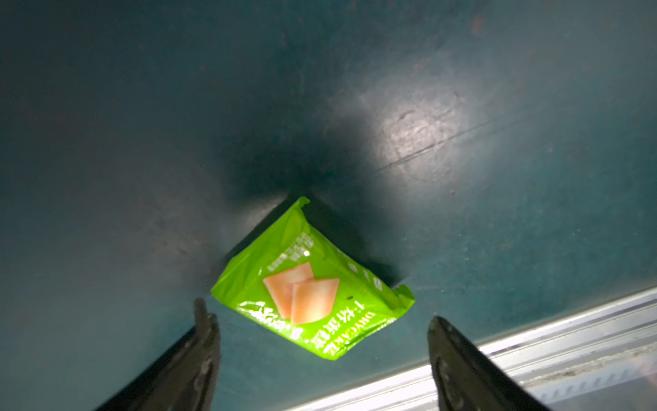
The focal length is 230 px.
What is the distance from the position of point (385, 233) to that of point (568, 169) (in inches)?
3.00

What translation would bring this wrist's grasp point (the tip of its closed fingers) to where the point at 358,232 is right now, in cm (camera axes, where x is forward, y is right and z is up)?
(0.2, 1.4, 3.7)

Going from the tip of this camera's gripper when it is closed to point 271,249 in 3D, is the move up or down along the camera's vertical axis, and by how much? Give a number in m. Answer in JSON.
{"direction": "up", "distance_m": 0.034}

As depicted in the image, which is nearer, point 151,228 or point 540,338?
point 151,228

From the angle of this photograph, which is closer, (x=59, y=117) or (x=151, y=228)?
(x=59, y=117)

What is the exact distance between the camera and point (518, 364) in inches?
6.95

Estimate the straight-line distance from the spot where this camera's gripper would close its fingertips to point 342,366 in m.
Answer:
0.08

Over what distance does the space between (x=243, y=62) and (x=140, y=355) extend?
0.15m

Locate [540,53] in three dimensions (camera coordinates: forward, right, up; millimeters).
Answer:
(70, 66, 41)

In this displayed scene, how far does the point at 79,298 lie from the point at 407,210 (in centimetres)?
14.5

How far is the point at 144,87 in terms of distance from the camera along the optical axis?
6.4cm

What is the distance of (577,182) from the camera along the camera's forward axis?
0.314 ft

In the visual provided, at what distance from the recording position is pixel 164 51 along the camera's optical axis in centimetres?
6.0

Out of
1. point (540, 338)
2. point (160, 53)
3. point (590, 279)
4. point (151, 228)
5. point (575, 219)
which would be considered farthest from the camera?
point (540, 338)

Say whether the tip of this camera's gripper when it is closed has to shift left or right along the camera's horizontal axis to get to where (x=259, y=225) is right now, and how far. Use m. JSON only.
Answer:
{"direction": "left", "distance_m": 0.026}

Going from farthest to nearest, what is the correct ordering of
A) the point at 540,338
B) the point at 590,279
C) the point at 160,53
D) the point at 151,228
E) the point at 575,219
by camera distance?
the point at 540,338 → the point at 590,279 → the point at 575,219 → the point at 151,228 → the point at 160,53

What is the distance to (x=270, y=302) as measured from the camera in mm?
86

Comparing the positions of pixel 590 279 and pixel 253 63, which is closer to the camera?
pixel 253 63

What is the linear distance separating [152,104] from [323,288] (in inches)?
3.06

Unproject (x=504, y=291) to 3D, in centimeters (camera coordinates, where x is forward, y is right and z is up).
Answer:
(12.9, 10.1, -4.9)

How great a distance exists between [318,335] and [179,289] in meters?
0.07

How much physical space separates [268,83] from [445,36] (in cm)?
5.2

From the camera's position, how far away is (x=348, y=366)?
15.3 centimetres

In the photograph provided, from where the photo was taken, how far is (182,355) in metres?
0.07

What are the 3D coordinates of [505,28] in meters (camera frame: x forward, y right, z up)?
(0.066, 0.052, 0.045)

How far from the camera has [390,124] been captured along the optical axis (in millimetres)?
76

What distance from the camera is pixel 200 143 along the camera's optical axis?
73 millimetres
